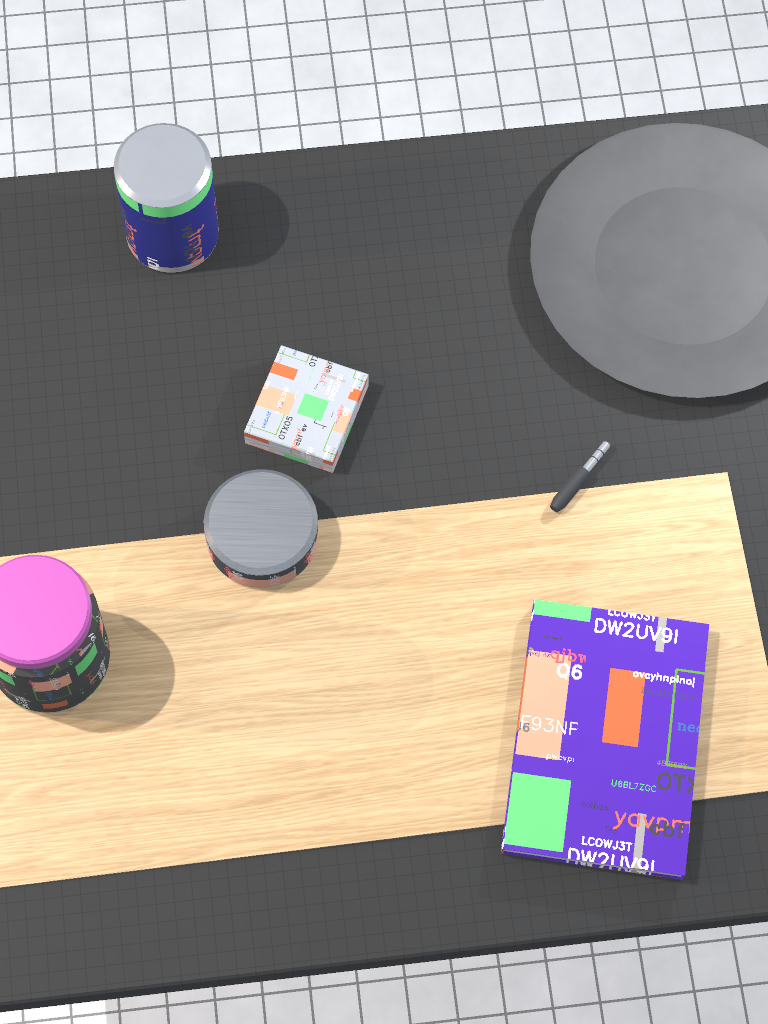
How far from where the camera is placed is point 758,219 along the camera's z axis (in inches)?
71.24

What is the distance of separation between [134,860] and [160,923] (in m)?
0.049

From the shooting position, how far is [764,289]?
1.786m

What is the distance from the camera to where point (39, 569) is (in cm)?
157.4

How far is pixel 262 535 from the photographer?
166.5 centimetres

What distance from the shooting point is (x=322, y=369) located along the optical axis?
1.734 m

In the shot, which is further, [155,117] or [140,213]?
[155,117]

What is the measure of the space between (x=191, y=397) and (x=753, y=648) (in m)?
0.472

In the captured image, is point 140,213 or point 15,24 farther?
point 15,24

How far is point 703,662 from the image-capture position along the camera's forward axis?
1.654 metres

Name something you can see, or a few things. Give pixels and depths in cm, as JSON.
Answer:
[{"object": "box", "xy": [306, 409], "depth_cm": 172.1}]

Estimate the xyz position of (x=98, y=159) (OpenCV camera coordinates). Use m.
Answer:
(-0.320, -0.395, 2.521)

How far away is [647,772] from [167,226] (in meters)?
0.548

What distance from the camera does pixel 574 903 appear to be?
1.600 m

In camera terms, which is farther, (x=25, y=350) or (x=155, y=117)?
(x=155, y=117)

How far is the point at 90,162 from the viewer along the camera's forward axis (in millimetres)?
2520

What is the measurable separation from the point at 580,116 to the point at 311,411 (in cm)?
95.2

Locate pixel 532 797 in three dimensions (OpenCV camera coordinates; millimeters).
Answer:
(107, 205, 1613)
